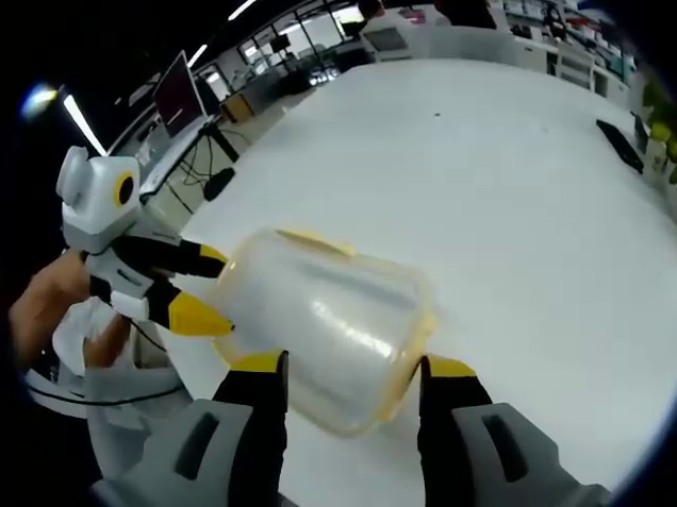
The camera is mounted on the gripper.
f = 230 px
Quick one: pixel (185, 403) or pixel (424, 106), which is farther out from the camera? pixel (424, 106)
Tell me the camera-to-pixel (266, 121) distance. 326.5 centimetres
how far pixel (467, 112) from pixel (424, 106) 9.1 centimetres
